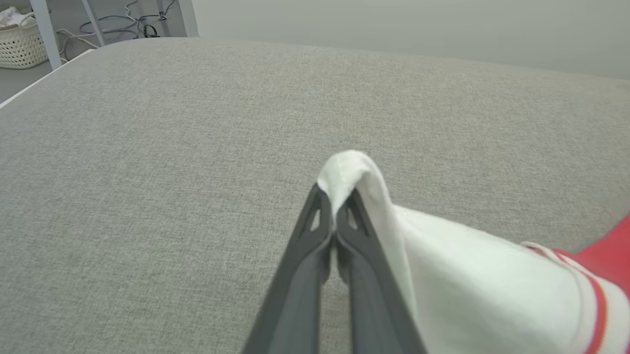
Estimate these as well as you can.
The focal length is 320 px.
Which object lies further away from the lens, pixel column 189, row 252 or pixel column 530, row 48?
Pixel column 530, row 48
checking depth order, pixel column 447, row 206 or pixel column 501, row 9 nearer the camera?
Pixel column 447, row 206
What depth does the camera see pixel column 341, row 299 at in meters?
0.165 meters
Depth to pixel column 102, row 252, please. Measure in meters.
0.180 meters
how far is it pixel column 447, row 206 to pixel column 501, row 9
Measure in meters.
0.513 meters
